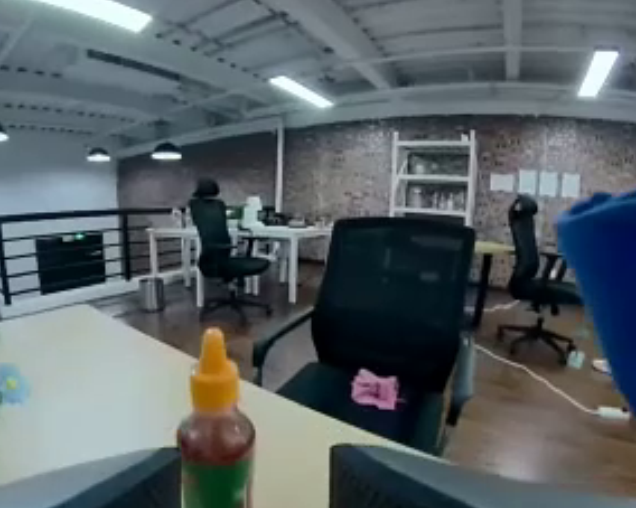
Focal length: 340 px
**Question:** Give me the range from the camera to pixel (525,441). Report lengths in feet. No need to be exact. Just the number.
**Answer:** 5

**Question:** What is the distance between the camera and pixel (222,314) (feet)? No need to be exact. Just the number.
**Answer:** 10

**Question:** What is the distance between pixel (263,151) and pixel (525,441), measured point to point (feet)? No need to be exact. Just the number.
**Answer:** 17

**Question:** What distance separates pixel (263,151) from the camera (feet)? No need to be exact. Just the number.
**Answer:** 18

